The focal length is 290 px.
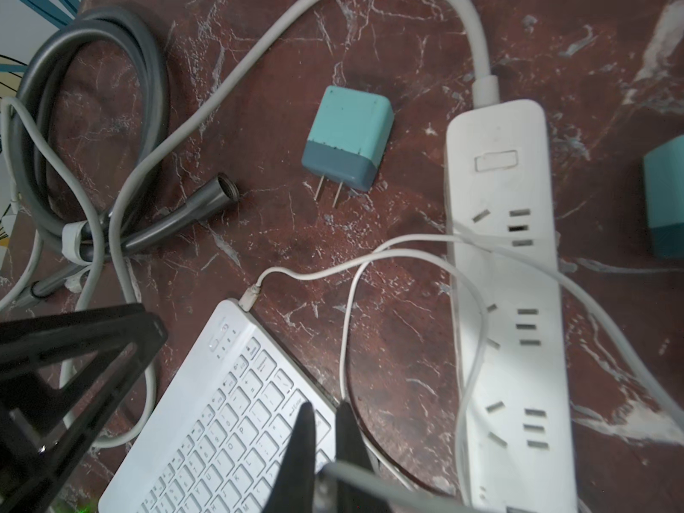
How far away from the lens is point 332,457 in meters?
0.185

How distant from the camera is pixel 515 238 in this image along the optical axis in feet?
0.445

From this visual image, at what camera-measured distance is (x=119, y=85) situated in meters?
0.261

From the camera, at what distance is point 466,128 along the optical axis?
0.467 ft

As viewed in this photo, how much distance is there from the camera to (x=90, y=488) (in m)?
0.268

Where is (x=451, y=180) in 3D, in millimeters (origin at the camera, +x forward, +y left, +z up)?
(145, -53, 35)

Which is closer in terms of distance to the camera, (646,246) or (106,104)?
(646,246)

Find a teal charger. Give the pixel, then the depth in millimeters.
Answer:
(346, 142), 159 millimeters

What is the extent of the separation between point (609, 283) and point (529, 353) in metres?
0.053

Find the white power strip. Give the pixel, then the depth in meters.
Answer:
[511, 311], 0.136 meters

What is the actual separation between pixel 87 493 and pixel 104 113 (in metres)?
0.351

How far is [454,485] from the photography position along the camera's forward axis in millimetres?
167

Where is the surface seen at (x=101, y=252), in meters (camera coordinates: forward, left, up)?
(0.217, 0.193, 0.003)

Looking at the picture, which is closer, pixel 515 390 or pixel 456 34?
pixel 515 390

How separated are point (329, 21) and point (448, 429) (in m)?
0.249

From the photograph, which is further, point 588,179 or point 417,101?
point 417,101

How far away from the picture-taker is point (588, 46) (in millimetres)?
148

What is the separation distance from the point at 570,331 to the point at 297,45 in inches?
9.07

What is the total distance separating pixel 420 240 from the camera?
0.565ft
